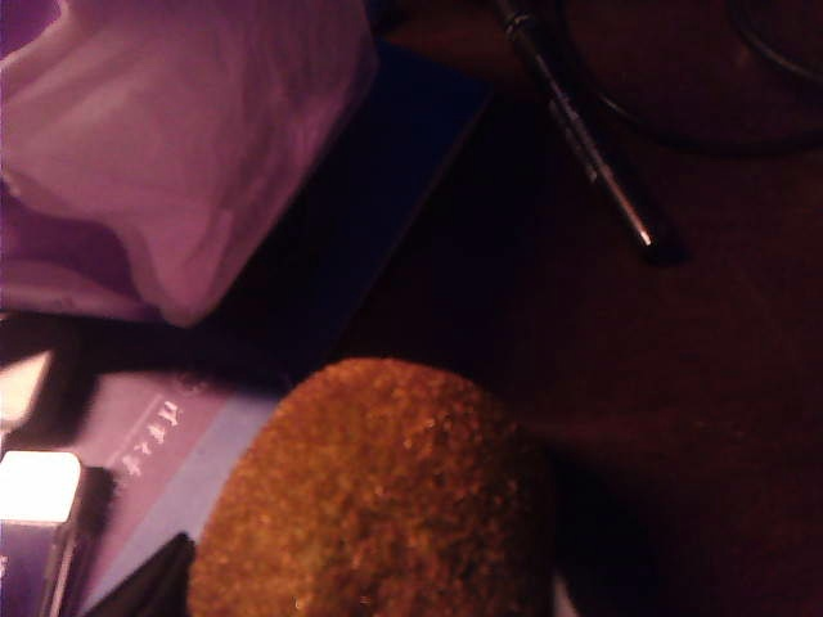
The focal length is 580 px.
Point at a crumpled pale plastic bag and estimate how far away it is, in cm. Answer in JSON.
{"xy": [169, 143], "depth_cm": 10.1}
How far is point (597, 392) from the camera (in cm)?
13.7
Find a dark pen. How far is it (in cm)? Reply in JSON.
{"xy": [579, 129], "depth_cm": 16.3}
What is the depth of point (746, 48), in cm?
17.4
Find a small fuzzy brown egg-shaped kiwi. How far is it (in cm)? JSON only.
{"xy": [374, 494], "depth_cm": 7.8}
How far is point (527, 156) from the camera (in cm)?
16.9
